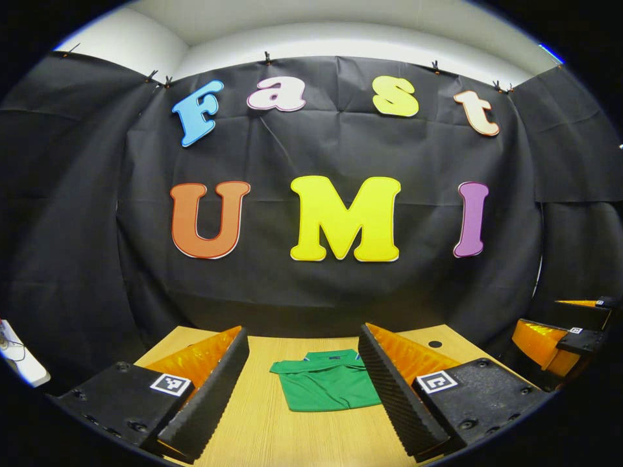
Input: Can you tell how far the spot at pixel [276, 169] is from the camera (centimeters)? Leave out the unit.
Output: 50.8
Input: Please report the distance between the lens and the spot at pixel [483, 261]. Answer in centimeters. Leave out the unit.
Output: 53.1
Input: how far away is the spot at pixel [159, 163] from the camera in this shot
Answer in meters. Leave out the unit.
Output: 0.487
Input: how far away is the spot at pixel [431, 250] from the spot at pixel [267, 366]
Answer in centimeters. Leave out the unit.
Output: 64.4
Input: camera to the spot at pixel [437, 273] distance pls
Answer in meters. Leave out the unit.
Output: 0.572
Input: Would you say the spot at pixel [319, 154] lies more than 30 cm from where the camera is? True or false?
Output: true
